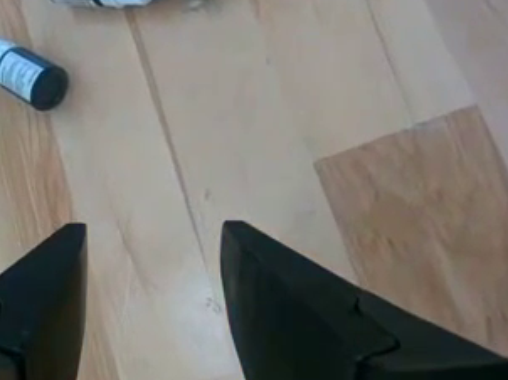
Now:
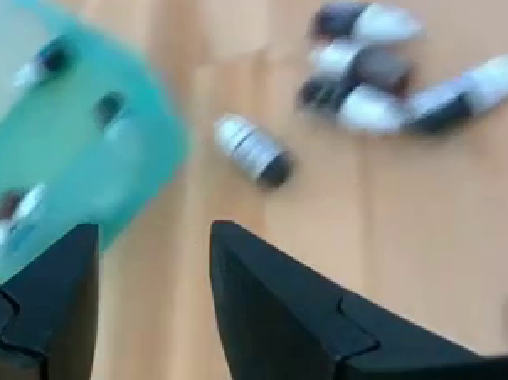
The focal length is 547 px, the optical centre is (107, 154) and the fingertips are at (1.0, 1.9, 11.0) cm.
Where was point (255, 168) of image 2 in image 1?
[21, 90]
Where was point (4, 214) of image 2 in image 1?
out of view
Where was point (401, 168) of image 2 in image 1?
[179, 39]
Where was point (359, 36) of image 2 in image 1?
out of view
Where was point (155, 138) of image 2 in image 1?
out of view
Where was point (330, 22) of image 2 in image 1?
out of view
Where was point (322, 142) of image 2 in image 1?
[88, 31]
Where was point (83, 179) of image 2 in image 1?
out of view
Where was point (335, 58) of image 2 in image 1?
out of view
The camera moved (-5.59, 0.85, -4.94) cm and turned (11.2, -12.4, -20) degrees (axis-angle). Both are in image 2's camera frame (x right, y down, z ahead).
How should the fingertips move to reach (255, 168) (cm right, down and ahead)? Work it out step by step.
Same point in image 1: (21, 90)
Lens distortion: small
Corrected for the turn = (21, 90) rotated by (-11.2, 12.4, 20) degrees = (146, 191)
Disparity in x = 146 - 255 = -109 px
Pixels from centre = 146 - 107 = 39 px
Depth = (focal length * move right - pixels from centre * move ahead) / disparity = (547 * (-5.59) - 39 * (-4.94)) / (-109) = (-3057.73 - (-192.66)) / (-109) = -2865.07 / (-109) = 26.3 cm
Right of the camera = (x - centre x) * depth / focal length = (255 - 107) * 26.3 / 547 = 7.1 cm
Down from the camera = (y - centre y) * depth / focal length = (168 - 154) * 26.3 / 547 = 0.7 cm
Offset = (right, down, depth) - fingertips = (7.1, 0.7, 26.3) - (1.0, 1.9, 11.0) = (6.1, -1.2, 15.3) cm
Would closing now pinch that exact spot? no
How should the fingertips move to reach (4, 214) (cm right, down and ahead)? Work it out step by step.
Same point in image 1: out of view, so can't triangulate
Estimated depth ≈ 34.7 cm
Right of the camera = (x - centre x) * depth / focal length = (4 - 107) * 34.7 / 547 = -6.5 cm
Down from the camera = (y - centre y) * depth / focal length = (214 - 154) * 34.7 / 547 = 3.8 cm
Offset = (right, down, depth) - fingertips = (-6.5, 3.8, 34.7) - (1.0, 1.9, 11.0) = (-7.5, 1.9, 23.7) cm
Would closing now pinch that exact spot? no
